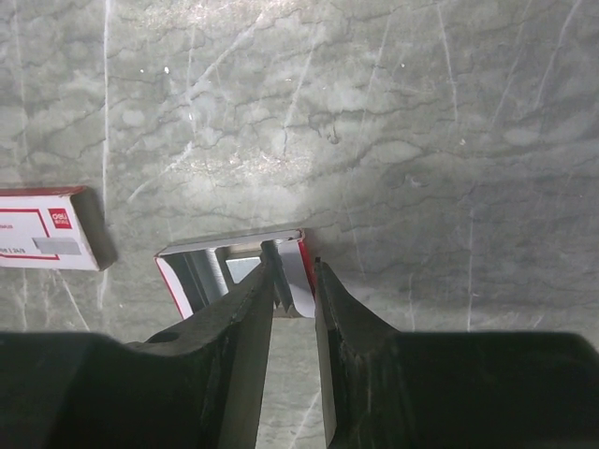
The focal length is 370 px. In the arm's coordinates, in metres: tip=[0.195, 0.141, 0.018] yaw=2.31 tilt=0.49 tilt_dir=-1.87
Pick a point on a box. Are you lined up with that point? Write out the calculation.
Box: at (52, 224)
Going straight down, the gripper lands at: (294, 266)
Offset right in the image: about -0.114 m
Offset up in the image: about 0.007 m
Image right, in the arm's axes = (cos(yaw), sin(yaw)) = (cos(2.31), sin(2.31)) = (-0.674, 0.739)
Image up, in the arm's axes = (-sin(yaw), cos(yaw)) = (-0.739, -0.674)
Move = offset right * image right + offset up * image up = -0.114 * (-0.674, 0.739) + 0.007 * (-0.739, -0.674) = (0.072, -0.089) m
New position = tip + move = (0.195, 0.141) + (0.072, -0.089) = (0.267, 0.052) m
Distance to move = sqrt(0.072^2 + (-0.089)^2) = 0.114 m
Lined up (within 0.02 m)? 0.114 >= 0.02, so no
